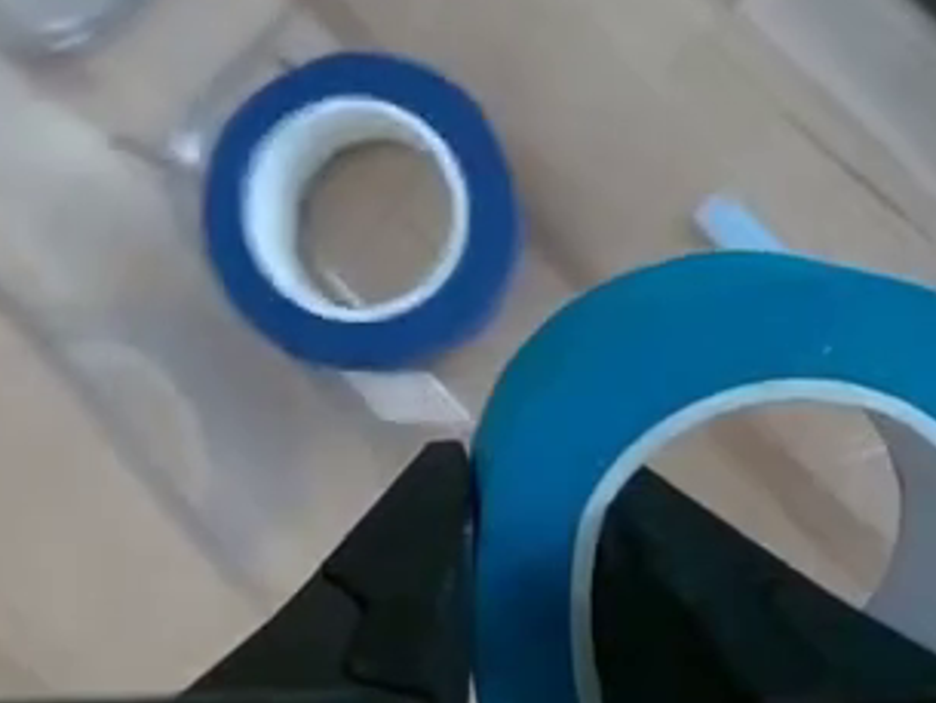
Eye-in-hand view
the blue tape roll at (348, 99) grip opening ... 2.4 inches
lens-to-blue tape roll at (348, 99) distance ... 7.6 inches
